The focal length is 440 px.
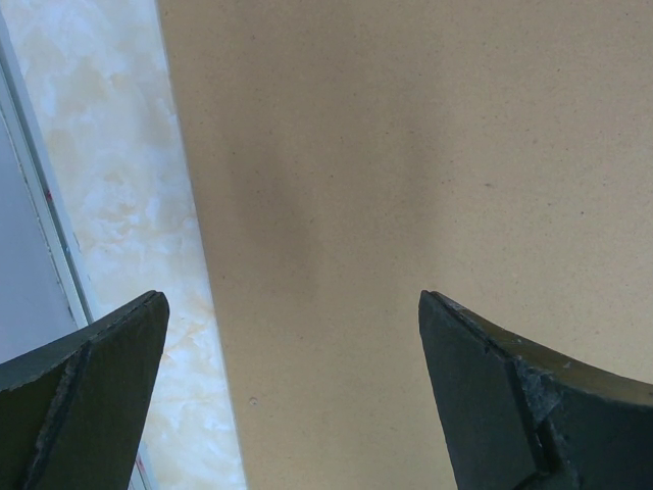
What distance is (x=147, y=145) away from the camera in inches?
9.22

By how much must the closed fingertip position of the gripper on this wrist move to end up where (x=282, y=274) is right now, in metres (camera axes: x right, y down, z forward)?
(-0.013, -0.003, 0.095)

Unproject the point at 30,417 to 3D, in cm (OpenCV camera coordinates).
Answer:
(-4.9, 2.8, 6.8)

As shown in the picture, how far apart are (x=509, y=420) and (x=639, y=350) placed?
0.19 metres

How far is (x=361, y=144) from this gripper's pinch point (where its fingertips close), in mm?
106

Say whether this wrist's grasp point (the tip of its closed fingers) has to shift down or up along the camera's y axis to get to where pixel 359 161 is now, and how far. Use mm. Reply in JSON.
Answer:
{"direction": "up", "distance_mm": 61}

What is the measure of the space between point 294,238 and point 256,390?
0.10 meters

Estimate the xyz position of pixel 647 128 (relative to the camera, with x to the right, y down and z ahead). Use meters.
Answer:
(0.145, -0.053, 0.211)

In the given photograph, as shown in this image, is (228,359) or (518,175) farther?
(228,359)

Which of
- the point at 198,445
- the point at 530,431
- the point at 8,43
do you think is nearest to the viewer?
the point at 530,431

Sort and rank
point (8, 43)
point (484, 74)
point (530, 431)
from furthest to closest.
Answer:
point (8, 43) → point (484, 74) → point (530, 431)

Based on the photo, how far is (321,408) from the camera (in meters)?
0.26

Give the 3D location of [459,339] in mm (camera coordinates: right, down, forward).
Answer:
(34, 24, 115)

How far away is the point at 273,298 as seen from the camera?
0.810 ft

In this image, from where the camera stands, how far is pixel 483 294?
0.774 ft

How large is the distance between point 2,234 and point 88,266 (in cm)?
7.5

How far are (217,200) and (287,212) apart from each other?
0.127 feet

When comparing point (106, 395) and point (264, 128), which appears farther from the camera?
point (264, 128)

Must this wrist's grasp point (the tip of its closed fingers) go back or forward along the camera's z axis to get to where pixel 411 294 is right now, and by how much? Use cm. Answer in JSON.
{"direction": "forward", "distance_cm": 9.1}

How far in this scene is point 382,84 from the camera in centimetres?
21.6

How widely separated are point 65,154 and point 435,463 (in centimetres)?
27.9

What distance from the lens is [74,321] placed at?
0.32 m

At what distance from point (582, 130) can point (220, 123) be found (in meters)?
0.17

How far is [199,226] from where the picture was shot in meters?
0.24

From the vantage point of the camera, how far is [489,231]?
0.23m

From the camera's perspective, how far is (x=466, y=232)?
22.9cm

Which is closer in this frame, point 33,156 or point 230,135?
point 230,135
